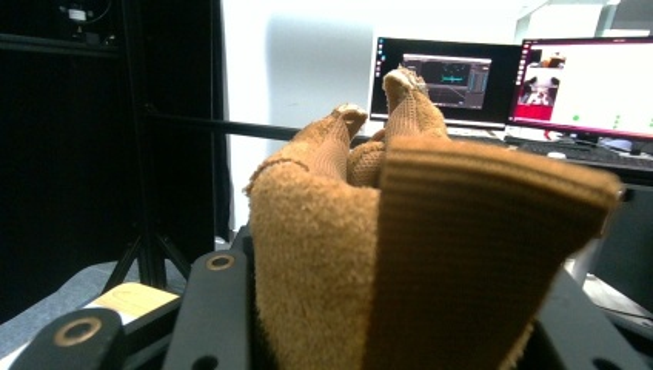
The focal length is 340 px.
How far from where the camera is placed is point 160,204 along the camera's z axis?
142.0 cm

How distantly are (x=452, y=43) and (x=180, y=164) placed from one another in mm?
1224

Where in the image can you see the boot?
[401,232]

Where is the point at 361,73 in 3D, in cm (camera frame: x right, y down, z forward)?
(15.8, -49.8, 150.0)

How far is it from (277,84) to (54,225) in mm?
1038

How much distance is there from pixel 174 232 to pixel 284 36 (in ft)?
3.278

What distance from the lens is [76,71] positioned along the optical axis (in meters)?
1.092

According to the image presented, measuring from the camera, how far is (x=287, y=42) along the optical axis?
4.997 feet

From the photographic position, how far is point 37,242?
106.4cm

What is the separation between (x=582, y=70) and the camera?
127.1cm

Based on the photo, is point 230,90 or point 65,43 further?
point 230,90

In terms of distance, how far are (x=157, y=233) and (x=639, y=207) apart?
2.060 meters

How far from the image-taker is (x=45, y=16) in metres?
1.070

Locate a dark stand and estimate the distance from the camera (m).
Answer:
[145, 154], 1.302 m

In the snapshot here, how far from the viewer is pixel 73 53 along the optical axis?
1.055 meters

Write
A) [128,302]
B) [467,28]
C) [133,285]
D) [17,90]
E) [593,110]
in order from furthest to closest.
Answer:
[467,28] > [593,110] > [17,90] > [133,285] > [128,302]

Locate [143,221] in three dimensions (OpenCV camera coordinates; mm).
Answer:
(-747, 151, 1369)

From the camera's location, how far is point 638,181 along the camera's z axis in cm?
81.8

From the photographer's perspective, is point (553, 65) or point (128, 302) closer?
point (128, 302)
